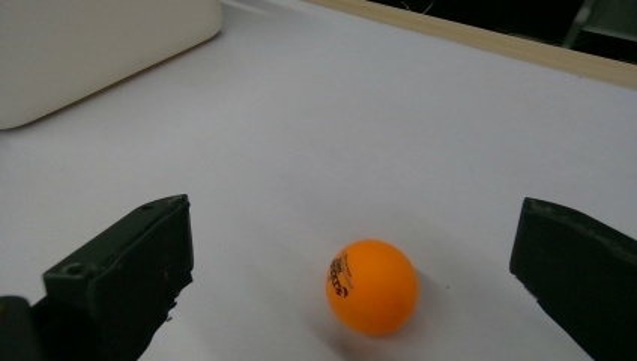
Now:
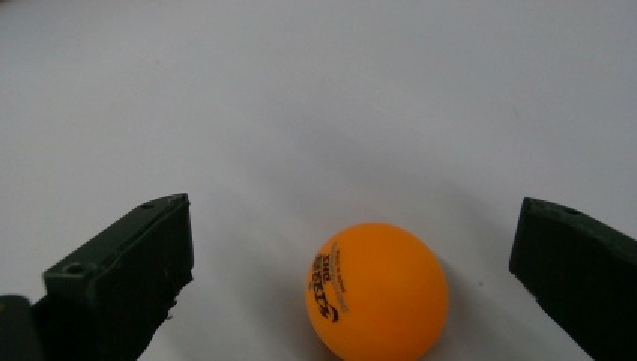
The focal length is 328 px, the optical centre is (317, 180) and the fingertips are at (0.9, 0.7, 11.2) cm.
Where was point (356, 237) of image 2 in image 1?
[358, 246]
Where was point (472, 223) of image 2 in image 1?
[440, 247]
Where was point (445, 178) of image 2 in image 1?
[421, 216]
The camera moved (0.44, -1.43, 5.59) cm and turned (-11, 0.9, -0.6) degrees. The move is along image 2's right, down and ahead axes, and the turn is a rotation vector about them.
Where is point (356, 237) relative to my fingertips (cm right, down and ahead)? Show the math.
Same point in image 1: (358, 246)
Lens distortion: small
Corrected for the turn = (358, 246) rotated by (11, -0.9, 0.6) degrees = (352, 182)
Shift in y = 182 - 237 = -55 px
Pixels from centre = 182 - 180 = 2 px
Depth = (focal length · move down - pixels from centre · move ahead) / shift = (328 · (-1.43) - 2 · 5.59) / (-55) = (-469.04 - 11.18) / (-55) = -480.22 / (-55) = 8.7 cm
Right of the camera = (x - centre x) · depth / focal length = (356 - 317) · 8.7 / 328 = 1.0 cm
Down from the camera = (y - centre y) · depth / focal length = (237 - 180) · 8.7 / 328 = 1.5 cm
From the fingertips = (right, down, depth) - fingertips = (1.0, 1.5, 8.7) - (0.9, 0.7, 11.2) = (0.1, 0.8, -2.5) cm
Between the fingers? maybe
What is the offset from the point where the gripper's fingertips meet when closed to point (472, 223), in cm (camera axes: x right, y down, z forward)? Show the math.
Same point in image 1: (440, 247)
Lens distortion: small
Corrected for the turn = (440, 247) rotated by (11, -0.9, 0.6) degrees = (431, 184)
Shift in x = 431 - 472 = -41 px
Pixels from centre = 431 - 317 = 114 px
Depth = (focal length · move right - pixels from centre · move ahead) / shift = (328 · 0.44 - 114 · 5.59) / (-41) = (144.32 - 637.26) / (-41) = -492.94 / (-41) = 12.0 cm
Right of the camera = (x - centre x) · depth / focal length = (472 - 317) · 12.0 / 328 = 5.7 cm
Down from the camera = (y - centre y) · depth / focal length = (223 - 180) · 12.0 / 328 = 1.6 cm
From the fingertips = (right, down, depth) - fingertips = (5.7, 1.6, 12.0) - (0.9, 0.7, 11.2) = (4.8, 0.9, 0.8) cm
Between the fingers? maybe
